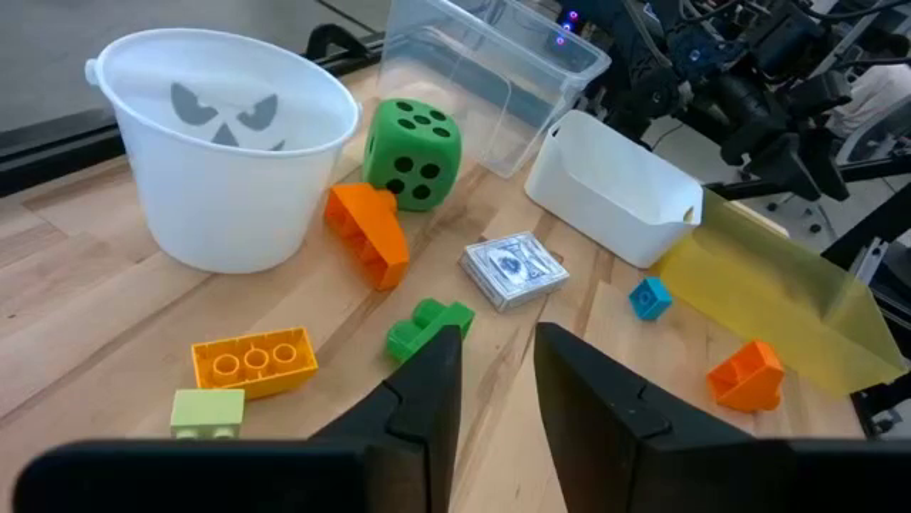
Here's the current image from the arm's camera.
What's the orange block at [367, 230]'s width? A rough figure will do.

That'd be about 2 in.

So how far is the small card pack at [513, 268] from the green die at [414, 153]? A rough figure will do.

Around 5 in, point to point.

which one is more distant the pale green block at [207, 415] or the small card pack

The more distant is the small card pack.

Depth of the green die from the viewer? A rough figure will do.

The green die sits about 16 in away.

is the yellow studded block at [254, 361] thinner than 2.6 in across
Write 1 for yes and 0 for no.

1

